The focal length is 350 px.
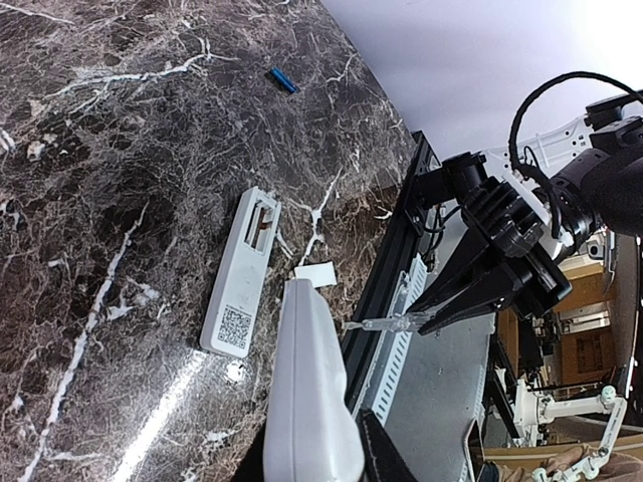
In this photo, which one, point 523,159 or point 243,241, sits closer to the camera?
point 243,241

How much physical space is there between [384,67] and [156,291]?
680mm

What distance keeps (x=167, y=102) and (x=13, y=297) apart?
20.7 centimetres

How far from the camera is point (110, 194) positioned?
22.3cm

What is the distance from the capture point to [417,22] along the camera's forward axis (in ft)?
1.946

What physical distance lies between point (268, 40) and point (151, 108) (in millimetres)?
231

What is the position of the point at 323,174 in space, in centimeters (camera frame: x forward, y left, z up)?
(42.4, -1.3, 8.4)

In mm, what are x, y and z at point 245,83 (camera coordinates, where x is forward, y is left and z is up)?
(359, 76, 180)

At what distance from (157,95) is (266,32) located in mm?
226

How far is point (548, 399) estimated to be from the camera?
789 millimetres

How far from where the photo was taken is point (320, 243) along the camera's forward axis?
387 mm

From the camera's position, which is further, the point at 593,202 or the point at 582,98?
the point at 582,98

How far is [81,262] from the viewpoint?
19.7 centimetres

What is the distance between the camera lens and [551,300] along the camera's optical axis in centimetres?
18.9

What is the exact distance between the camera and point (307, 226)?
1.237 ft

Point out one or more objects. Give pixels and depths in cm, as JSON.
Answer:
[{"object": "blue battery", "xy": [282, 80], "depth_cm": 40.0}]

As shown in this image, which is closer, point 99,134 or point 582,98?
point 99,134

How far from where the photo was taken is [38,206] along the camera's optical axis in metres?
0.180
